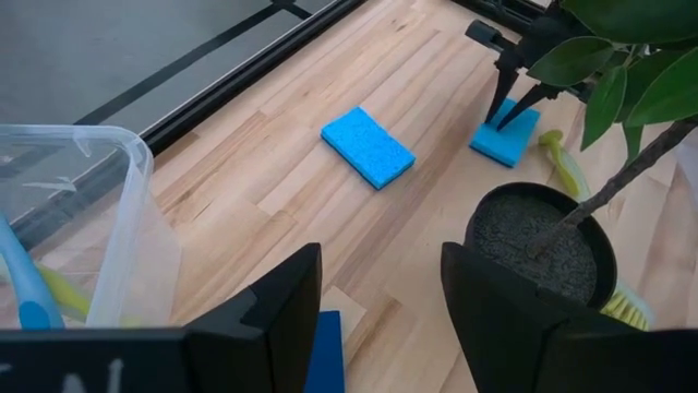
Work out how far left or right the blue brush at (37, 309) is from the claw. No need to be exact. Roughly 23 centimeters left.
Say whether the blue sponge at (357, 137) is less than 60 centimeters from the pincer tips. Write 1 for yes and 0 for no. 1
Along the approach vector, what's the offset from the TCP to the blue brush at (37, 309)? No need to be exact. 10 centimeters more.
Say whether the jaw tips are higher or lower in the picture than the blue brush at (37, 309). In the picture, the jaw tips appear higher than the blue brush at (37, 309).
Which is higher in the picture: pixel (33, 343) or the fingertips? In the picture, the fingertips appear higher than pixel (33, 343).
